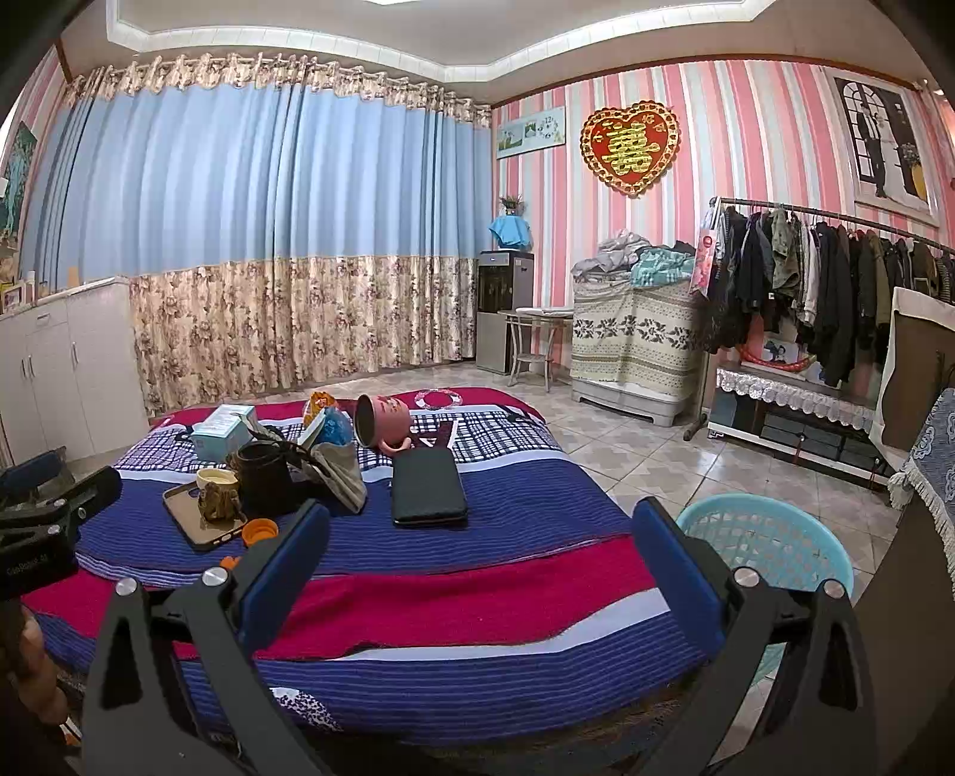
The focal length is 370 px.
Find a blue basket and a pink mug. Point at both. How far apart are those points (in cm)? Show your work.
Blue basket: pixel (764, 535), depth ≈ 36.3 cm
Pink mug: pixel (382, 418), depth ≈ 50.6 cm
Gap across the image ≈ 54.9 cm
Depth gap = 50.6 - 36.3 = 14.3 cm
Straight-line distance = √(gap across the image² + depth gap²) = √(54.9² + 14.3²) = 56.7 cm
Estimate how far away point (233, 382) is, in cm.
210.6
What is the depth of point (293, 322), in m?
2.312
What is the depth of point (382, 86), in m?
2.148
